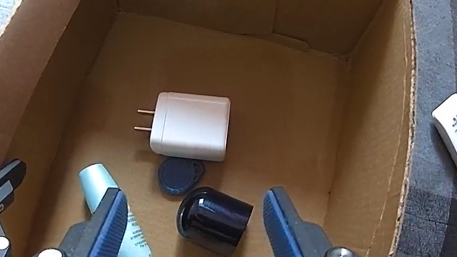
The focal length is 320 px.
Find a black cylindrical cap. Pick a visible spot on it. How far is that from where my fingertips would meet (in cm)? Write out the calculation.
Where the fingertips would meet: at (199, 200), depth ≈ 12.9 cm
Black cylindrical cap: at (213, 219), depth ≈ 18.1 cm
Ahead = object depth - fingertip depth = 18.1 - 12.9 = 5.2 cm
Right of the fingertips ≈ 0.9 cm
Down from the fingertips ≈ 2.7 cm
Distance = sqrt(ahead^2 + right^2 + down^2) = sqrt(5.2^2 + 0.9^2 + 2.7^2) = 5.9 cm
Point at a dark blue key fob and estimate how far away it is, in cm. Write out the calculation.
Position in the image: (180, 177)
Opposite edges: (156, 174), (200, 180)
Span in the image = sqrt((200 - 156)^2 + (180 - 174)^2) = 44 px
Real span ≈ 3.1 cm
Depth = focal length * real span / span in the image = 320 * 3.1 / 44 = 22.5 cm
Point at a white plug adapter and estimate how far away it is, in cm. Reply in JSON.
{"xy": [193, 126], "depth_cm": 20.9}
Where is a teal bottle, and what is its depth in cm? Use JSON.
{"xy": [136, 256], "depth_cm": 18.6}
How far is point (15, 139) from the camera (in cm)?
18.0
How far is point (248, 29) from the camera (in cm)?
25.3
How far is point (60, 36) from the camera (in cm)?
19.1
